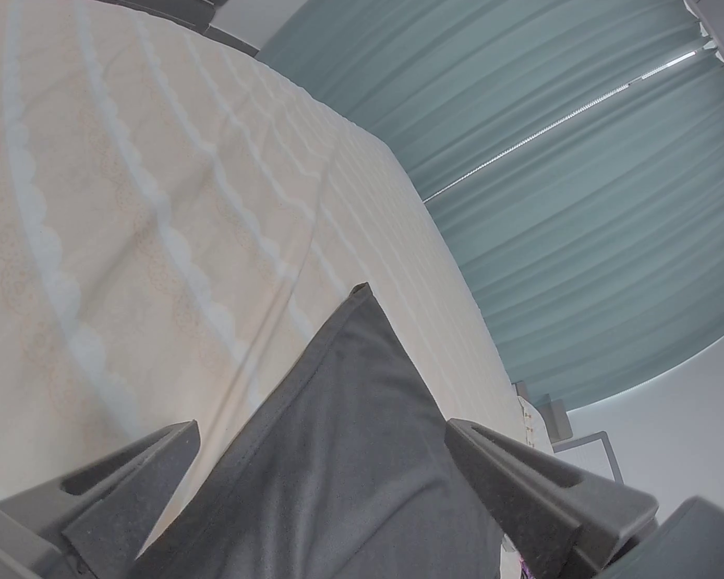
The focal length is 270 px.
- camera distance point column 404, row 227 minus point column 309, row 377 (mm): 461
- camera range to point column 136, row 415 (mm): 93
- estimated depth of point column 282, row 276 (mm): 217
- range to point column 541, row 425 (mm): 1270
- point column 99, row 219 depth estimate (mm): 106
- point column 435, row 176 depth (mm): 1506
